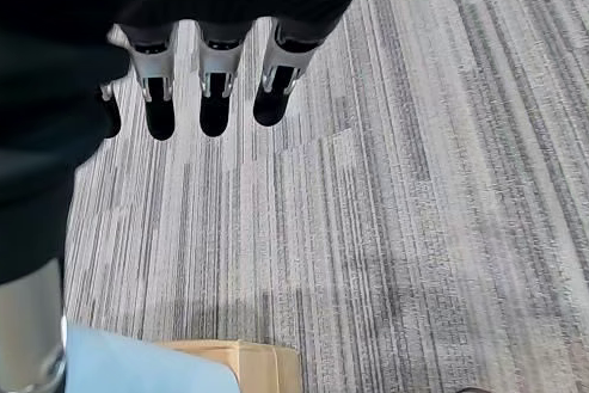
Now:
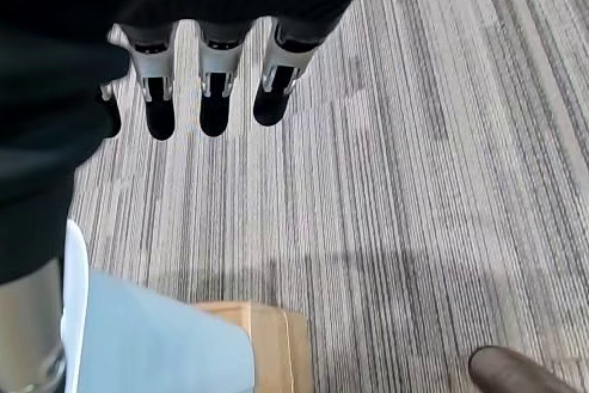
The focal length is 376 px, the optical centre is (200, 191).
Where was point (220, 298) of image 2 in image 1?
[214, 330]
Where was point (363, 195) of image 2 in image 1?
[351, 231]
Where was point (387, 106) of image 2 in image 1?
[372, 146]
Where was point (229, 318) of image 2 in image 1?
[216, 358]
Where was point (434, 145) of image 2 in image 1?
[417, 184]
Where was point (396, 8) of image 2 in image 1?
[380, 52]
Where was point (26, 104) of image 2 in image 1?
on the gripper
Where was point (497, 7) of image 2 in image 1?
[475, 53]
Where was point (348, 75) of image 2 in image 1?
[335, 115]
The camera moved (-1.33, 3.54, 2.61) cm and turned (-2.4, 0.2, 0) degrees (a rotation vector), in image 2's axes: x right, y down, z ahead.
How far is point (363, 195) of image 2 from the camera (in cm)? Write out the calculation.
Match in image 1: (351, 231)
Lens distortion: small
Without the rotation = (351, 231) rotated by (2.4, -0.2, 0) degrees = (349, 215)
Shift in y = 215 - 195 = 20 px
Pixels from centre = 215 - 191 = 24 px
Depth = (focal length × move down - pixels from centre × move ahead) / shift = (376 × 3.54 - 24 × 2.61) / 20 = (1331.04 - 62.64) / 20 = 1268.4 / 20 = 63.4 cm
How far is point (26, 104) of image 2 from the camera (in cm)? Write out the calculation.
Match in image 1: it moves with the camera, so can't triangulate
Depth by eye ≈ 6.3 cm
